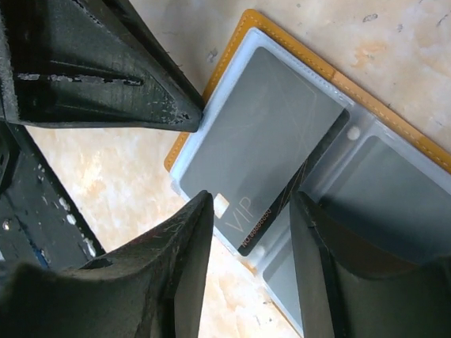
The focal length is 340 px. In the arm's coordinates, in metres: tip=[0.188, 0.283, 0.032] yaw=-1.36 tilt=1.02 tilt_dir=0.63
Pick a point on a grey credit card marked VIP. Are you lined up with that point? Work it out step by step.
Grey credit card marked VIP: pixel (259, 144)
Spot straight below the gripper: (268, 195)
Error right in the image ≈ -0.005 m
Error up in the image ≈ 0.024 m
Image right, in the arm's axes = (cos(yaw), sin(yaw)) = (cos(-1.36), sin(-1.36)) = (0.209, -0.978)
Image up, in the arm's axes = (-sin(yaw), cos(yaw)) = (0.978, 0.209)
Move = error right × image right + error up × image up = -0.005 × (0.209, -0.978) + 0.024 × (0.978, 0.209) = (0.022, 0.010) m
Goal = tip + move = (0.188, 0.283) + (0.022, 0.010) = (0.210, 0.293) m
Length of the move = √(0.022² + 0.010²) = 0.024 m
Lined up (within 0.02 m)? 0.024 ≥ 0.02, so no
